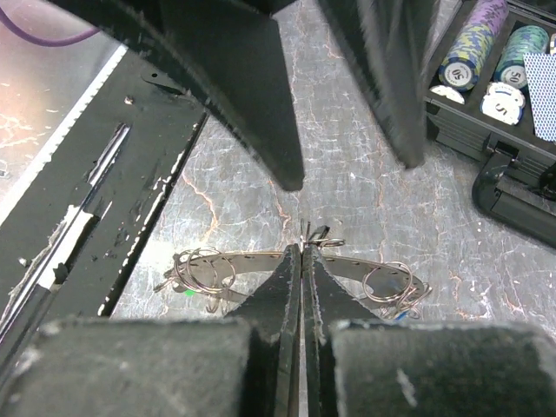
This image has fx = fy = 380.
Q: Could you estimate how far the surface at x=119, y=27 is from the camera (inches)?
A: Depth: 4.8 in.
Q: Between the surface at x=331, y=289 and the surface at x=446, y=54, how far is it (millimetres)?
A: Approximately 367 mm.
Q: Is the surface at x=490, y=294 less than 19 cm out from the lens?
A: no
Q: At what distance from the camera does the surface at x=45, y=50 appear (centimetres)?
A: 43.8 cm, roughly.
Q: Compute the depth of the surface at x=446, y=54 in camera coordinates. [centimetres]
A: I'd estimate 37.3 cm.
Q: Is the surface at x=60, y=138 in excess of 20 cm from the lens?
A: yes
